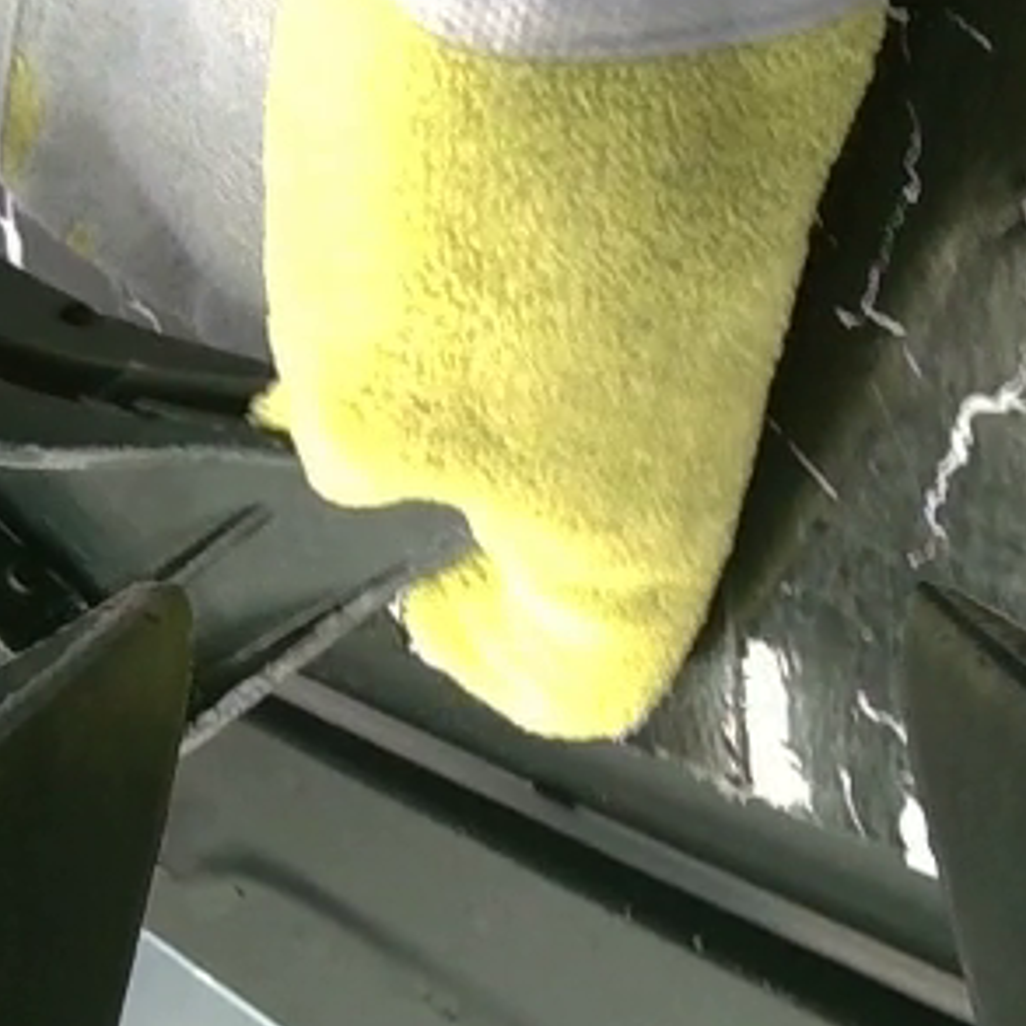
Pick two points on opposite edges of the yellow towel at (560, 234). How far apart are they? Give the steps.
True span ≈ 6.4 cm
Endpoints: (266, 148), (790, 302)
Span in the image = sqrt((790 - 266)^2 + (302 - 148)^2) = 546 px
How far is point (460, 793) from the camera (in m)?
0.305
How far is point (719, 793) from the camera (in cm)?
24.1
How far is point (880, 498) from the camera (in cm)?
19.2
